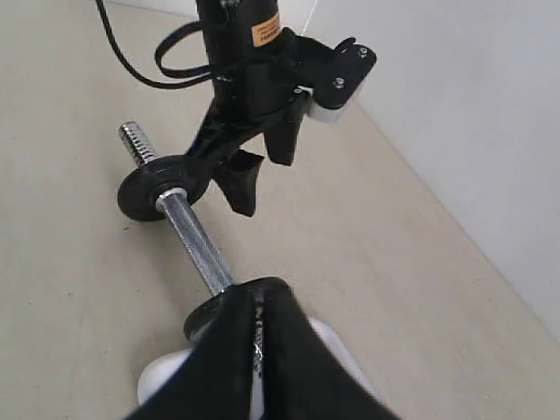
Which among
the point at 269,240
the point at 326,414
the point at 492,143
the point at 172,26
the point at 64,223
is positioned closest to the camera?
the point at 326,414

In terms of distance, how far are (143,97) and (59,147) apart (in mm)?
169

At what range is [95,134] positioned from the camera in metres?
0.622

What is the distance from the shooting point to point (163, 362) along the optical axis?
434 millimetres

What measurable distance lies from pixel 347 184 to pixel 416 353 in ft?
0.878

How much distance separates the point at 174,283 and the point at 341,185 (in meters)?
0.313

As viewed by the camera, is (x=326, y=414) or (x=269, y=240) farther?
(x=269, y=240)

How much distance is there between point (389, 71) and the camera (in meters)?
0.878

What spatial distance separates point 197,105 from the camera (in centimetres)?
75.6

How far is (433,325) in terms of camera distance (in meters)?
0.591

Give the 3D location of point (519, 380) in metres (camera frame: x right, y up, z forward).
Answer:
(0.247, -0.175, 0.575)

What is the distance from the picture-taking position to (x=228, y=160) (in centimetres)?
45.2

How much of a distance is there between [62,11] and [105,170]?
0.384m

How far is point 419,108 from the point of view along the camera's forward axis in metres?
0.823

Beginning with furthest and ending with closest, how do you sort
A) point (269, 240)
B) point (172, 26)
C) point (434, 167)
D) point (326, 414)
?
point (172, 26) > point (434, 167) > point (269, 240) > point (326, 414)

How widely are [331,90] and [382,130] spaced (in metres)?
0.519

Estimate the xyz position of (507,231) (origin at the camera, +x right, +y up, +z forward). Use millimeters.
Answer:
(291, -26, 698)

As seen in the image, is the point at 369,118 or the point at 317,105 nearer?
the point at 317,105

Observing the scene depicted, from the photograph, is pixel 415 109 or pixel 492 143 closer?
pixel 492 143

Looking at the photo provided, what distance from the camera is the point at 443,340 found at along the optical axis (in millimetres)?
579

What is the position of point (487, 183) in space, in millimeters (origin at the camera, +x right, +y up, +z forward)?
(277, 36, 721)

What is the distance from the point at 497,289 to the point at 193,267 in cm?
39.0

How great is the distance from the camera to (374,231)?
683mm
